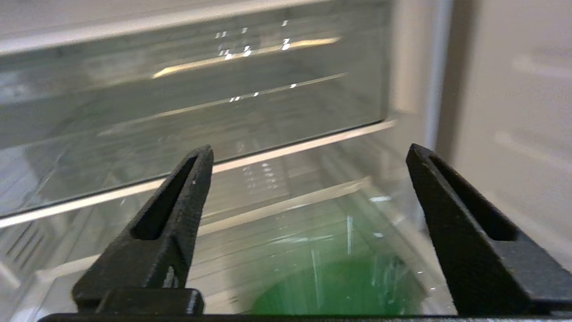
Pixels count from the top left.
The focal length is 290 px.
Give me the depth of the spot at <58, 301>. About 31.3 cm.
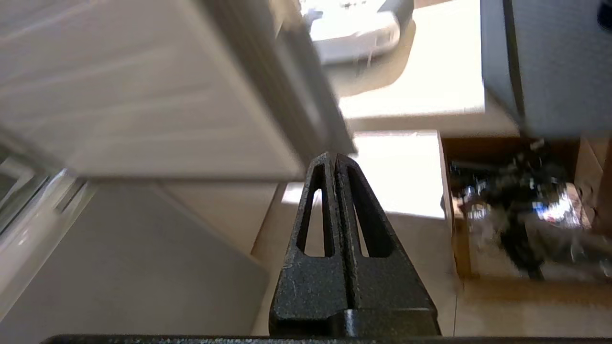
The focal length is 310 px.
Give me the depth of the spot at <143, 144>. About 44.5 cm.
